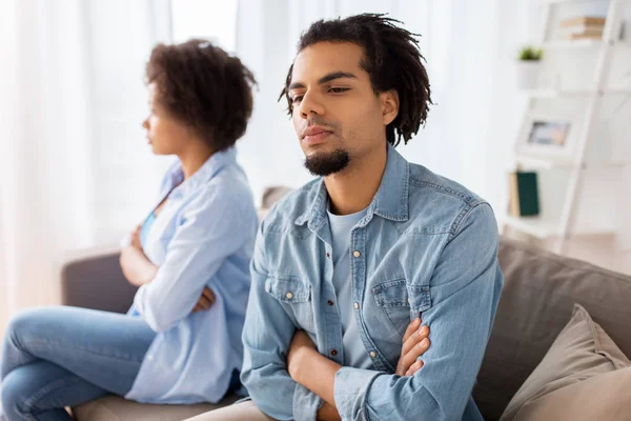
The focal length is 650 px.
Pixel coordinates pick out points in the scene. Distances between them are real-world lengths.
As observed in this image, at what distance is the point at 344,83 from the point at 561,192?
104 inches

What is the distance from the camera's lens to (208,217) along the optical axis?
1633mm

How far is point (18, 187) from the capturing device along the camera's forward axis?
2.56 meters

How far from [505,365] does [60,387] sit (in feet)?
3.64

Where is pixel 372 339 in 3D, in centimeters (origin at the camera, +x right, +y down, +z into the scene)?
(11, 24, 123)

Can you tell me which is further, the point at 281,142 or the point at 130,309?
the point at 281,142

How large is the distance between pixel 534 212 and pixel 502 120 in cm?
64

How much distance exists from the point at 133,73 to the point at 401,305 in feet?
6.50

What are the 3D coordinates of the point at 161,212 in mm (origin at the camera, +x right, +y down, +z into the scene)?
(-442, 5, 1870)

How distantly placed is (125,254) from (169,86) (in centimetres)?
51

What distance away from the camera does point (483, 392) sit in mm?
1404

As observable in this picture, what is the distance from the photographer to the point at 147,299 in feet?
5.33

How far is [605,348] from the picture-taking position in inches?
46.1

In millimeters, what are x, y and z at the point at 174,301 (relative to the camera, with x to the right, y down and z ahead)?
(-347, 223, 1599)

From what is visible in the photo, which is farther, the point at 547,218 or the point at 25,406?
the point at 547,218

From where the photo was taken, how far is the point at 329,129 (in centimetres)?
124

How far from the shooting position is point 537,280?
1.38m

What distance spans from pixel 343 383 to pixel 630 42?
238 centimetres

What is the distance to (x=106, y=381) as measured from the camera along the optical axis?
1676 mm

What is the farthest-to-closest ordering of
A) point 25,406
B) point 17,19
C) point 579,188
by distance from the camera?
point 579,188, point 17,19, point 25,406

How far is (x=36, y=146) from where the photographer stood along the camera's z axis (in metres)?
2.57

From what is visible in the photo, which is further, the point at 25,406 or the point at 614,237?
the point at 614,237

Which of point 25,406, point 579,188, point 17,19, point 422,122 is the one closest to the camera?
point 422,122
